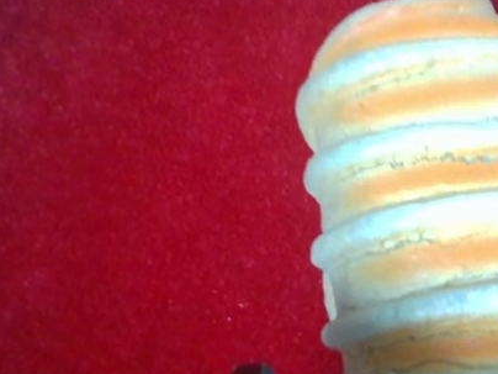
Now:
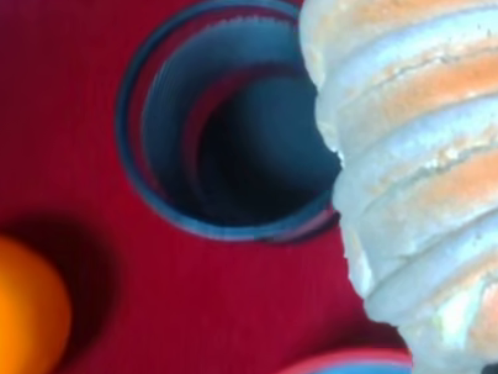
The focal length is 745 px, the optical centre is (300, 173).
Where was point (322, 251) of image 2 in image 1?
out of view
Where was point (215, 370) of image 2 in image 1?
out of view
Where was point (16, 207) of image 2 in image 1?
out of view
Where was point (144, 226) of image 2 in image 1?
out of view
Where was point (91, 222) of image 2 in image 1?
out of view
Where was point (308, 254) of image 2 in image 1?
out of view
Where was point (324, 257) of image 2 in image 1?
out of view
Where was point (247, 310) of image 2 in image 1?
out of view
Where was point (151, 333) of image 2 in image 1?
out of view
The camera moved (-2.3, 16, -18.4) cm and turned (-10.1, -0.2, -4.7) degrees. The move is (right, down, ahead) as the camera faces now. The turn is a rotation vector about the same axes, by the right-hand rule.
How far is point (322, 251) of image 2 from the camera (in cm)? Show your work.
Same point in image 1: out of view, so can't triangulate
Depth by eye ≈ 33.5 cm
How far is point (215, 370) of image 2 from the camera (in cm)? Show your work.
Same point in image 1: out of view, so can't triangulate
Depth by eye ≈ 33.6 cm
